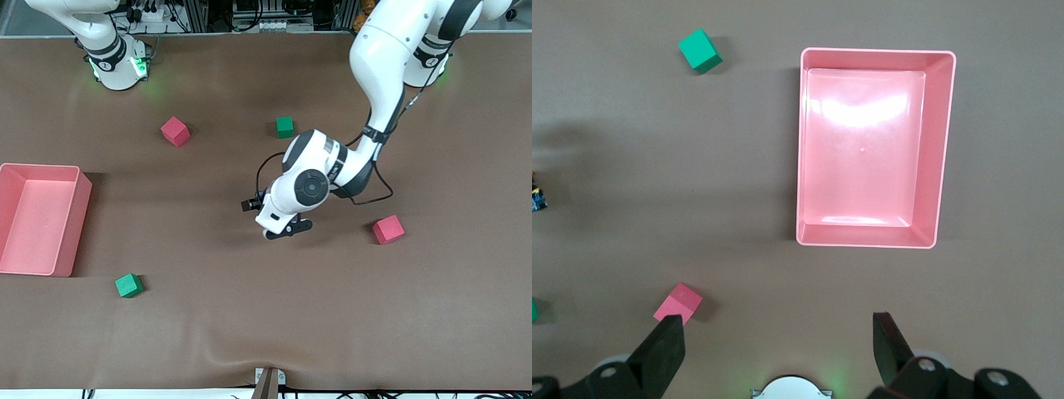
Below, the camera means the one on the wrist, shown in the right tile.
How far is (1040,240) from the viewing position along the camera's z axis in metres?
0.647

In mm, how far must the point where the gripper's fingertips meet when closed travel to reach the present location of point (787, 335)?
593

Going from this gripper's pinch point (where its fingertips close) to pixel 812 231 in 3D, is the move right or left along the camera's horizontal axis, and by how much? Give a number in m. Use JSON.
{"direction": "right", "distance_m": 0.035}

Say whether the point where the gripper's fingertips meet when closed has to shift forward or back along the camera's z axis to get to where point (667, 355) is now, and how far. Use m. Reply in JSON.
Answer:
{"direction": "back", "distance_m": 0.033}

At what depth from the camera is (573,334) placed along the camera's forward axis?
72.2cm

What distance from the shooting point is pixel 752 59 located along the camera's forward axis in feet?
1.944

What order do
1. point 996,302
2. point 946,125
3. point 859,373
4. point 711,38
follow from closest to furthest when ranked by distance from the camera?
point 946,125 < point 711,38 < point 996,302 < point 859,373

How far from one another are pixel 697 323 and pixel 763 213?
0.295 meters

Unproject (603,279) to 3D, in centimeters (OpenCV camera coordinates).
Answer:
(-42.6, 17.1, 69.2)

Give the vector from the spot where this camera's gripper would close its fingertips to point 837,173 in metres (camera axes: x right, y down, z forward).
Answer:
(0.084, -0.114, 0.469)

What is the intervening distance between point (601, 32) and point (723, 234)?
442 millimetres

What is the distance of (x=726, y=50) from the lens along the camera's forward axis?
591 mm

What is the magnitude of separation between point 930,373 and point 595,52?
733mm

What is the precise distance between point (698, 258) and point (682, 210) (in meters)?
0.106

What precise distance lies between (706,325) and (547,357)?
0.387 m

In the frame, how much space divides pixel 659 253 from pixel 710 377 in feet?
1.033

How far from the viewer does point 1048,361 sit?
703 mm

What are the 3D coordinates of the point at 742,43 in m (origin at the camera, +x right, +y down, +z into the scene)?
(-0.105, -0.289, 0.587)

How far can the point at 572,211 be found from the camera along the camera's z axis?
661 millimetres

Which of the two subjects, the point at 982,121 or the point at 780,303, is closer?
the point at 982,121

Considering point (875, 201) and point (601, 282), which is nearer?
point (875, 201)

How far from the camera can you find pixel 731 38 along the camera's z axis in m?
0.586

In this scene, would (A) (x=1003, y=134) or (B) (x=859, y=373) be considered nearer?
(A) (x=1003, y=134)

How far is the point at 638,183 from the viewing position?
0.645 m

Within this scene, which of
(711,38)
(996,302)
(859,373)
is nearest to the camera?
(711,38)

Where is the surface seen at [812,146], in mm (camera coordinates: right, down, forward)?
(24, -105, 623)

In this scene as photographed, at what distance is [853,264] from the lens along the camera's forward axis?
66.9cm
